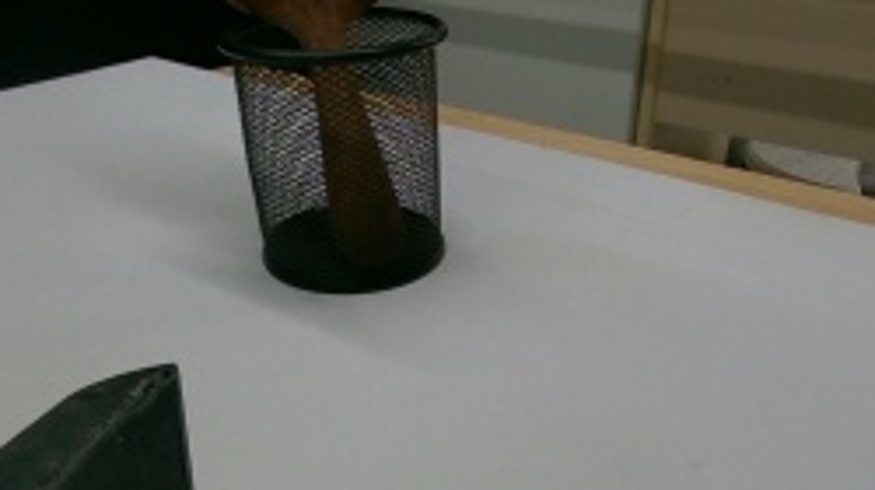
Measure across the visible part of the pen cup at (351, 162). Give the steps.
True size ≈ 9.4 cm
Opposite edges: (335, 49), (370, 288)
Size in the image = √((370 − 335)² + (288 − 49)²) = 242 px
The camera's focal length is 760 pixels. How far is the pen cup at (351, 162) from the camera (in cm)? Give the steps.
Distance from the camera = focal length × true size ÷ size in the image = 760 × 9.4 ÷ 242 = 29.5 cm
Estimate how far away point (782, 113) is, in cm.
137.2
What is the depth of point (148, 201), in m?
0.399
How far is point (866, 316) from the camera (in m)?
0.308
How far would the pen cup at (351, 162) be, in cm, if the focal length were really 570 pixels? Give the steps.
Distance from the camera = focal length × true size ÷ size in the image = 570 × 9.4 ÷ 242 = 22.1 cm
